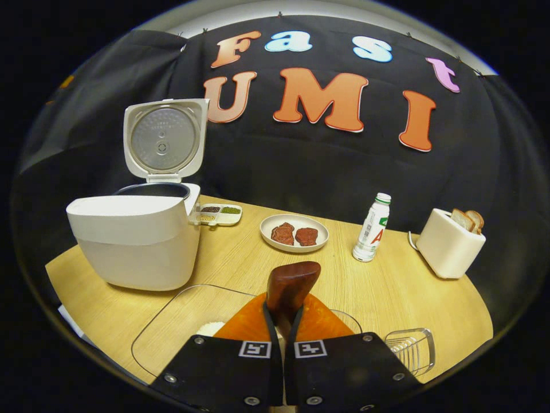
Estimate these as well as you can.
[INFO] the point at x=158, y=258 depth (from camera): 23.2 cm.
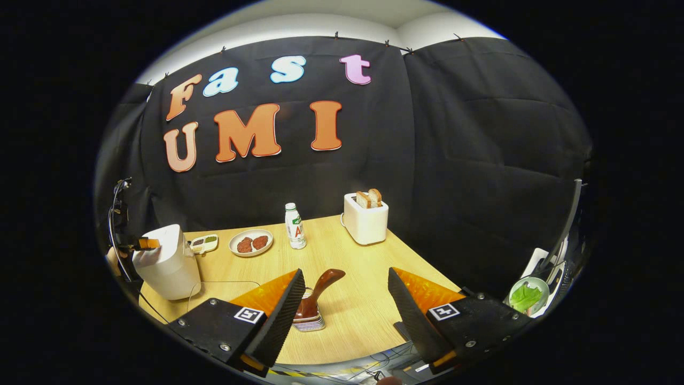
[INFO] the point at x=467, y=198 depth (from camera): 67.8 cm.
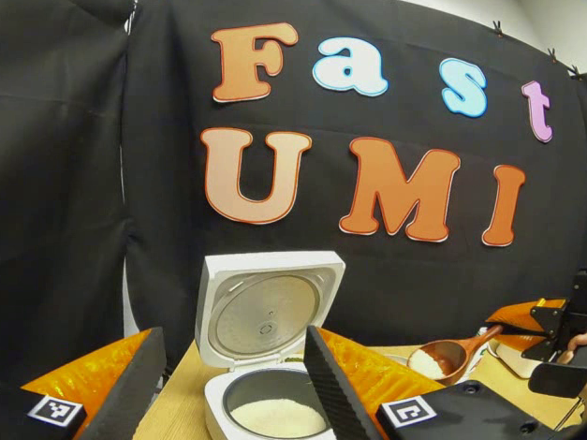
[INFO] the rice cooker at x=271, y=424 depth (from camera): 41.2 cm.
